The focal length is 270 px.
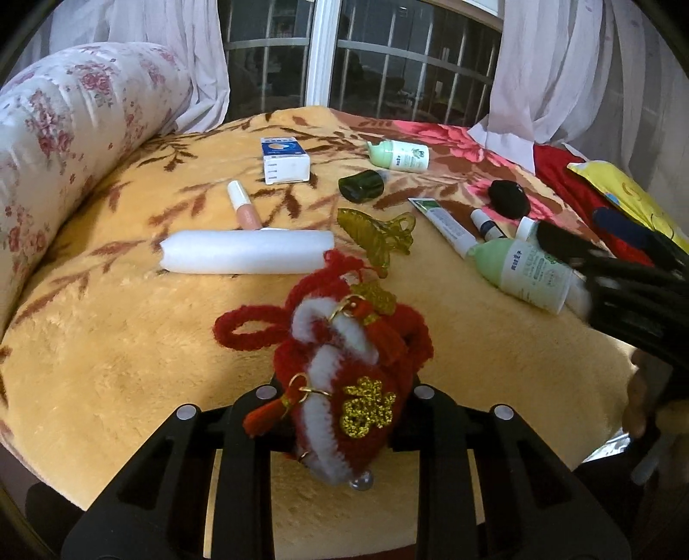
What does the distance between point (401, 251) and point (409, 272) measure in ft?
0.10

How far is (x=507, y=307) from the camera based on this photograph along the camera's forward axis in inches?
6.64

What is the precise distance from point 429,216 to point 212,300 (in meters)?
0.23

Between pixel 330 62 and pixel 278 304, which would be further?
pixel 330 62

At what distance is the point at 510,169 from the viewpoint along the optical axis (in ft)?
1.61

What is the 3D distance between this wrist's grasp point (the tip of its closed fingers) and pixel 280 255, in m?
0.07

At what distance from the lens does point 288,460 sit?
3.40 inches

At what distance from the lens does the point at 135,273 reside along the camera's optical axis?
15.1cm

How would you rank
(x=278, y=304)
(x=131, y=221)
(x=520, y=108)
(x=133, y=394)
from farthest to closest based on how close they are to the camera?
1. (x=520, y=108)
2. (x=131, y=221)
3. (x=278, y=304)
4. (x=133, y=394)

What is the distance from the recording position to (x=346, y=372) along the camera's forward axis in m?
0.07

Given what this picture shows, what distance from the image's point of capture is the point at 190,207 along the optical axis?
0.758 feet

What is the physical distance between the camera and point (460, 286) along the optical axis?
7.40 inches

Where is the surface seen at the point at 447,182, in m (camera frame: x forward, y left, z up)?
(0.364, -0.153, 0.148)

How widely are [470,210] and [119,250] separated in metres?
0.40

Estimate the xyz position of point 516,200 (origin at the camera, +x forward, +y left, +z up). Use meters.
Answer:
(0.297, -0.233, 0.110)

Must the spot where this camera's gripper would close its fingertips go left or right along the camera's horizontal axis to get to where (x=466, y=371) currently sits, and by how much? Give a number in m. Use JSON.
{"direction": "right", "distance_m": 0.063}

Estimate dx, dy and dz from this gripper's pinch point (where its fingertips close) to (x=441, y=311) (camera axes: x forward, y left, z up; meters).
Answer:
(0.027, -0.059, 0.016)

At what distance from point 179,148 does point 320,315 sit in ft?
1.54

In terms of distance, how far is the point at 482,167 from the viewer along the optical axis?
1.524 ft

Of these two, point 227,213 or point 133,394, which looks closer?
point 133,394

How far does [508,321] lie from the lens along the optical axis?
154mm

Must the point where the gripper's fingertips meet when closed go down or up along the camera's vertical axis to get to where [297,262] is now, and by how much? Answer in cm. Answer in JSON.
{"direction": "up", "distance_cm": 4.6}

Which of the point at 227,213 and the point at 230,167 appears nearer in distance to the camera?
the point at 227,213

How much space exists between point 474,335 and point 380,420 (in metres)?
0.10

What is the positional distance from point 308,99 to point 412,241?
1.609 ft

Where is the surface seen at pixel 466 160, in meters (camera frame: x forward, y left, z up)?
(0.469, -0.247, 0.247)

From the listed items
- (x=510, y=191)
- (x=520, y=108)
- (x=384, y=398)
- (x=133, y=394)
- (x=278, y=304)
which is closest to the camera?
(x=384, y=398)
